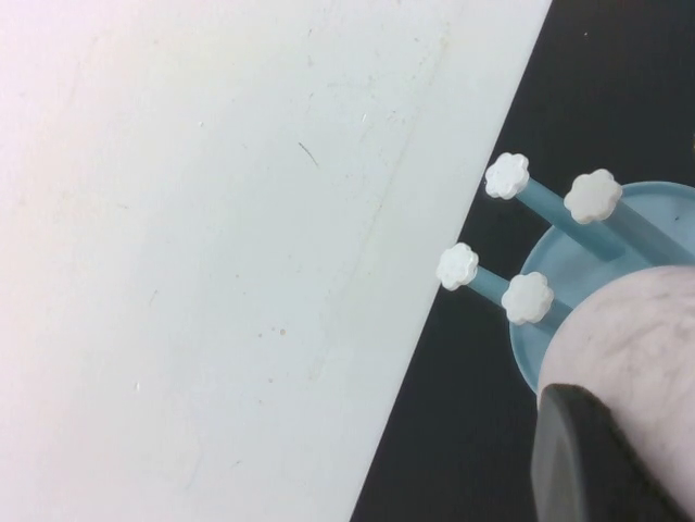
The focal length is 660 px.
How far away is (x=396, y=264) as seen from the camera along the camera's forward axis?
620mm

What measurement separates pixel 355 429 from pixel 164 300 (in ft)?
0.750

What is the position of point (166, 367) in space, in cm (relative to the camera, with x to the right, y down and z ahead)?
(-13.8, 7.5, 50.0)

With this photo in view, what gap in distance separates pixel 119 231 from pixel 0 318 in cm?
9.4

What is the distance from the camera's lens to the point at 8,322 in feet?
1.417

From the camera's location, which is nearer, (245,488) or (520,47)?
(245,488)

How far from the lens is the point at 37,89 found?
1.385 feet

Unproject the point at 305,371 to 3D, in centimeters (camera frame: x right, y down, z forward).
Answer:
(-3.8, 9.0, 57.6)

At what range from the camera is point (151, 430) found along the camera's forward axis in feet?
1.640

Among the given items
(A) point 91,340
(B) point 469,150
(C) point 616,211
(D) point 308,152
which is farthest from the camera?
(B) point 469,150

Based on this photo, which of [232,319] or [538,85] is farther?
[538,85]

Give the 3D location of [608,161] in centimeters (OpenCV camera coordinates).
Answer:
(21.8, -9.0, 56.2)

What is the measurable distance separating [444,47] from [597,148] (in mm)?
167

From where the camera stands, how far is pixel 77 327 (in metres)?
0.458

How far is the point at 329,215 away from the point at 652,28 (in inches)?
12.84

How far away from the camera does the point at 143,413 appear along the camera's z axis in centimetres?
49.5

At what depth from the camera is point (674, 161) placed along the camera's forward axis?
1.688 ft

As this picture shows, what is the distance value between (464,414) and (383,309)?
12.2 cm

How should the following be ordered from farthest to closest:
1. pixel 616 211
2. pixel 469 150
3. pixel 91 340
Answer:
pixel 469 150 → pixel 91 340 → pixel 616 211

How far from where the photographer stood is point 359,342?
607mm

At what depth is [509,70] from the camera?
2.200ft

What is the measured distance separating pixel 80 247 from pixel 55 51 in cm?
12.7

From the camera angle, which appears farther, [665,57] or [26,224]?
[665,57]
